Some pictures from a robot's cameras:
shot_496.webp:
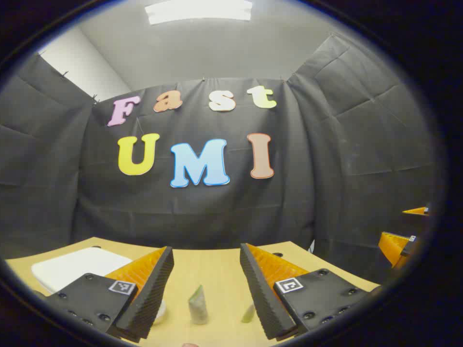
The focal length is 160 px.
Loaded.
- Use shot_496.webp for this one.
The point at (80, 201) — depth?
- around 628 mm
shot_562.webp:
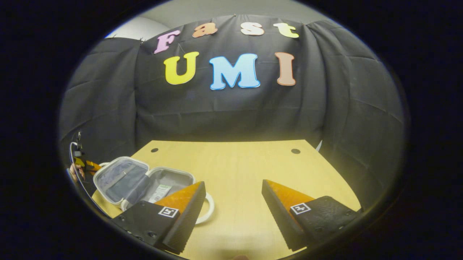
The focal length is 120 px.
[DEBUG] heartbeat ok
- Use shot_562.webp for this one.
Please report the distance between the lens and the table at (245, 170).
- around 487 mm
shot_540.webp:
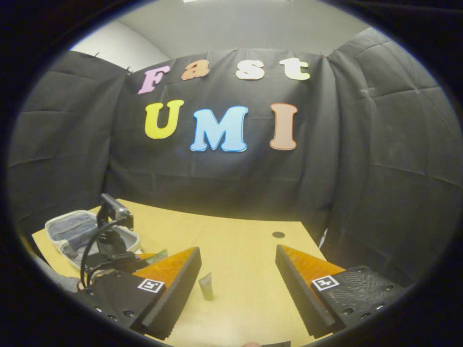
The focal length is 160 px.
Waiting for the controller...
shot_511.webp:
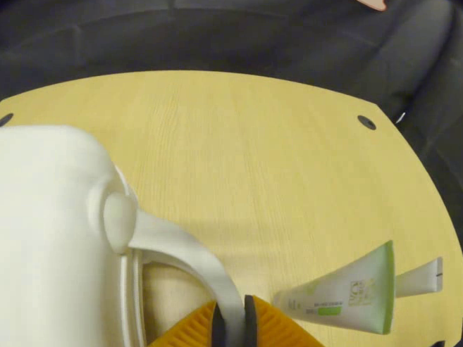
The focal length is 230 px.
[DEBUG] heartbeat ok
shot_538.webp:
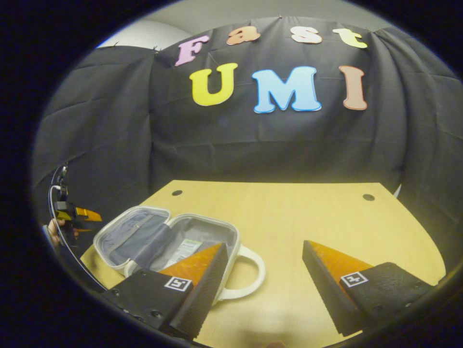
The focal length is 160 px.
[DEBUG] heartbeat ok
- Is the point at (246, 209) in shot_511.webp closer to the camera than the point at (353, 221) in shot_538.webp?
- yes
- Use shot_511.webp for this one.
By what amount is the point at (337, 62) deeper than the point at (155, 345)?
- around 575 mm
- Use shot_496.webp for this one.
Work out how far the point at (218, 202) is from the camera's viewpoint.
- around 777 mm
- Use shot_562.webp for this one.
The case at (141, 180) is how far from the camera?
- around 299 mm
